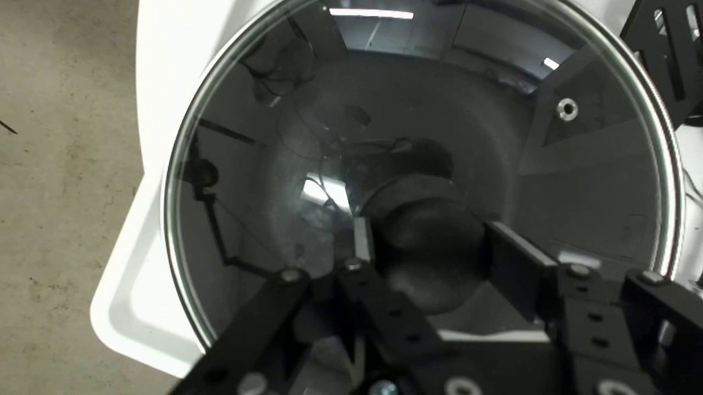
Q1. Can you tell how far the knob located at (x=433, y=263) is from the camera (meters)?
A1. 0.144 meters

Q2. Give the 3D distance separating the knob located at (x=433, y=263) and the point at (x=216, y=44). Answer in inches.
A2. 8.6 inches

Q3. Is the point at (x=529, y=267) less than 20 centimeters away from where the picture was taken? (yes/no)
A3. yes

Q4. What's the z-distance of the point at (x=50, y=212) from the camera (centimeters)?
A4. 101.9 centimeters

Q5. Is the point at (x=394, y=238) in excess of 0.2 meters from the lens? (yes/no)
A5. no

